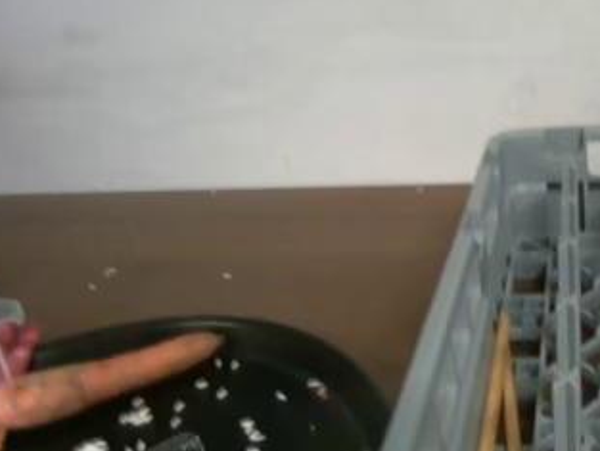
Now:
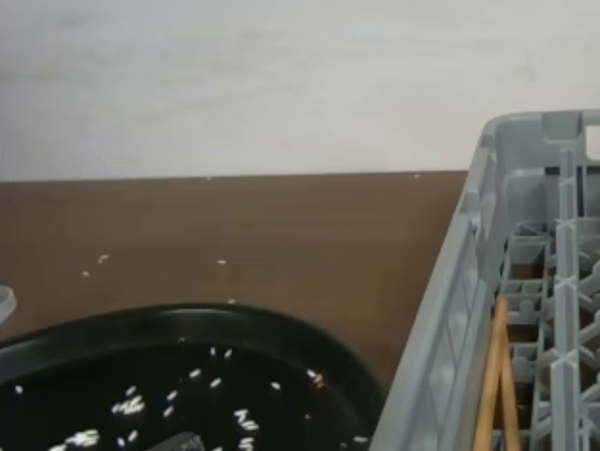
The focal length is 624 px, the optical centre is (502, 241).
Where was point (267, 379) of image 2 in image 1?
[272, 390]
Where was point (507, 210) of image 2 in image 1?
[509, 225]
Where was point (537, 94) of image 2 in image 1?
[539, 109]
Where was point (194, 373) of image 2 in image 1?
[201, 384]
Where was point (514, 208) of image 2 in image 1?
[516, 223]
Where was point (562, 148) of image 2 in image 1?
[564, 165]
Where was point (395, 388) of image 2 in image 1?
[401, 406]
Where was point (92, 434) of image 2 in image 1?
[102, 446]
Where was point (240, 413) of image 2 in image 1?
[247, 424]
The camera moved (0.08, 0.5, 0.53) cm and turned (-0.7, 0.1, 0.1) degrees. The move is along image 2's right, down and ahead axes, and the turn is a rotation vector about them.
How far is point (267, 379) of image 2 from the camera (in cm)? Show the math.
In image 1: (272, 390)
Lens distortion: small
Corrected for the turn = (272, 390) rotated by (0.7, -0.1, -0.1) degrees = (272, 382)
Parallax in x = 272 - 267 = 5 px, too small to triangulate
Estimated depth ≈ 37.6 cm
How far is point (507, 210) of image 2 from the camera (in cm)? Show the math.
In image 1: (509, 225)
Lens distortion: small
Corrected for the turn = (509, 225) rotated by (0.7, -0.1, -0.1) degrees = (508, 217)
Parallax in y = 217 - 210 = 7 px, too small to triangulate
Estimated depth ≈ 48.1 cm
